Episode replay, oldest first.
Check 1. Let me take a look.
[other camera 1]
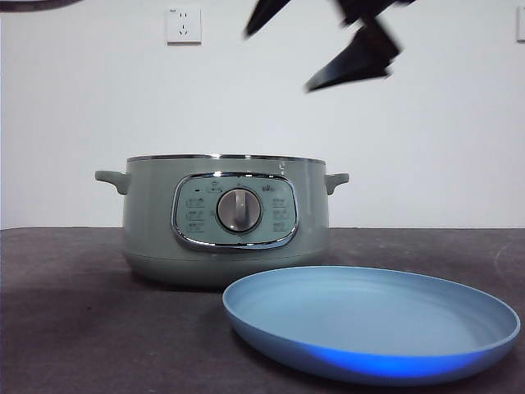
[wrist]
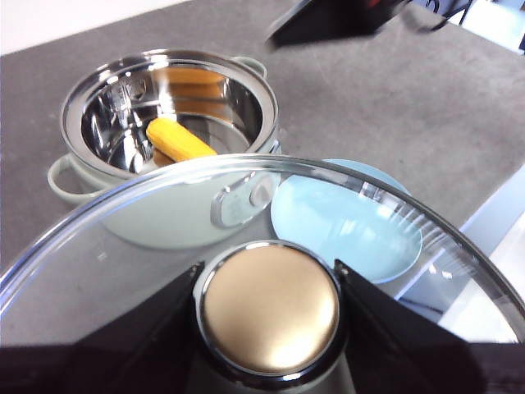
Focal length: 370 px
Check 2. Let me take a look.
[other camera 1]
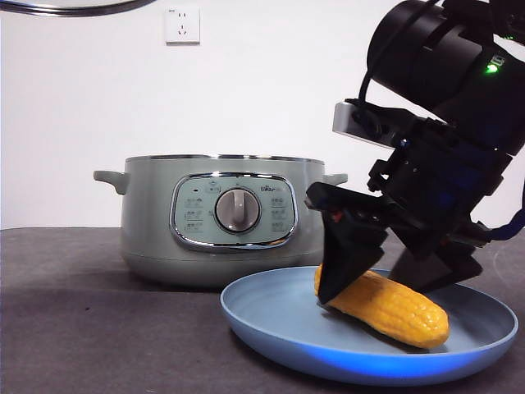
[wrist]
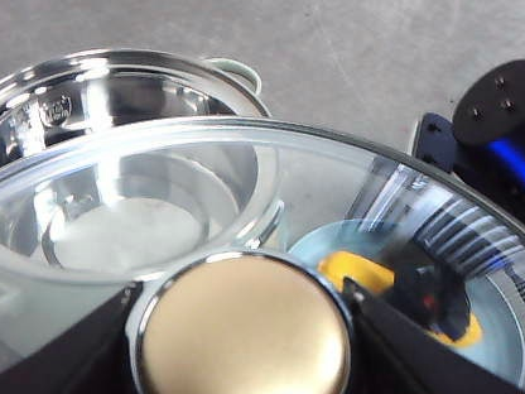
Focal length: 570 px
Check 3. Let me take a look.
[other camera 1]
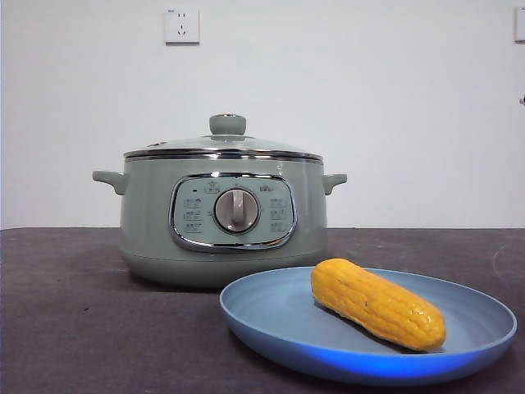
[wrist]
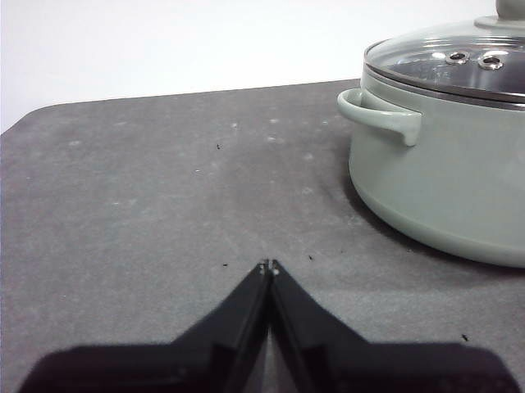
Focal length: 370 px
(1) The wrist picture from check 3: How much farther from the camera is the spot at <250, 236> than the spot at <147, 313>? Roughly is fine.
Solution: ~0.07 meters
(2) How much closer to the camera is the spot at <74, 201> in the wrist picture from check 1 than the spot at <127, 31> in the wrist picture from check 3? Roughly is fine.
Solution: 0.32 meters
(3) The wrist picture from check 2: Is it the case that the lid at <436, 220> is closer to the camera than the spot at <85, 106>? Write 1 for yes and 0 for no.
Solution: 1
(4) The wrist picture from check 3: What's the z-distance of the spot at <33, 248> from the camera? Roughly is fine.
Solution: ~0.34 meters
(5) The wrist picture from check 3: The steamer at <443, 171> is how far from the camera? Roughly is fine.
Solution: ~0.26 meters
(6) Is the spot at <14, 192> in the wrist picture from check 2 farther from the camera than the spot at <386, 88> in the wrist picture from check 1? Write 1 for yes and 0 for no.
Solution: 0
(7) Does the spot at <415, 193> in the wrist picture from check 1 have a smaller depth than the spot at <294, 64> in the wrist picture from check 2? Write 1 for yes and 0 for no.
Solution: 1
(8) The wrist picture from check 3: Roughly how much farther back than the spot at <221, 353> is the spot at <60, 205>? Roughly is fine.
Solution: ~0.35 meters
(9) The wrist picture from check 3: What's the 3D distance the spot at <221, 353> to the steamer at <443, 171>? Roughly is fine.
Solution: ~0.24 meters
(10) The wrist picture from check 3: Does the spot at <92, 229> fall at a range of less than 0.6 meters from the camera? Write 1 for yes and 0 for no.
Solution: 1
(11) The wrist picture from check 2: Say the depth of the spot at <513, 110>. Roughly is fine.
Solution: ~0.29 meters
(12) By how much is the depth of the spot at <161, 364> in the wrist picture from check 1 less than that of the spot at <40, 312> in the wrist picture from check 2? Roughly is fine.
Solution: 0.08 meters
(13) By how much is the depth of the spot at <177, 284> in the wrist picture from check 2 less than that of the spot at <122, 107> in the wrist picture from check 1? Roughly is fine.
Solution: 0.38 meters
